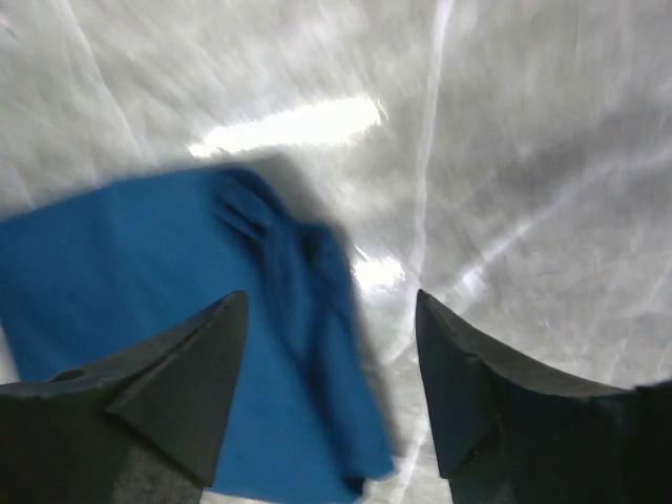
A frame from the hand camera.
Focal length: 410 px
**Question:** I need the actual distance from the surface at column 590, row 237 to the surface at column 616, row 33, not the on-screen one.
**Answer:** 81mm or so.

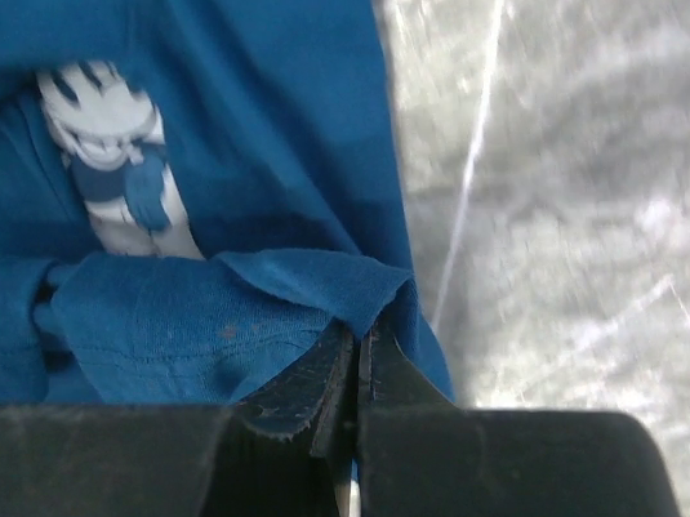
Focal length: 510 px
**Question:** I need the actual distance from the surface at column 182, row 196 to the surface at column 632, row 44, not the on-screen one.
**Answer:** 166mm or so.

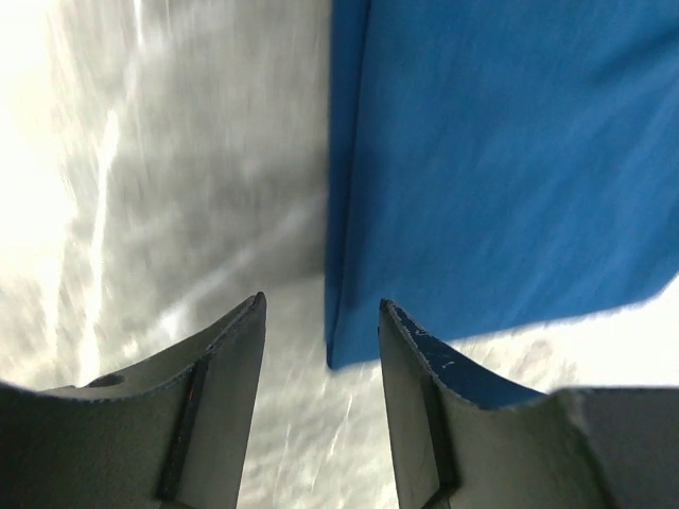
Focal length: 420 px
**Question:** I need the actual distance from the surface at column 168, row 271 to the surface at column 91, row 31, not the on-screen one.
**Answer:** 75mm or so.

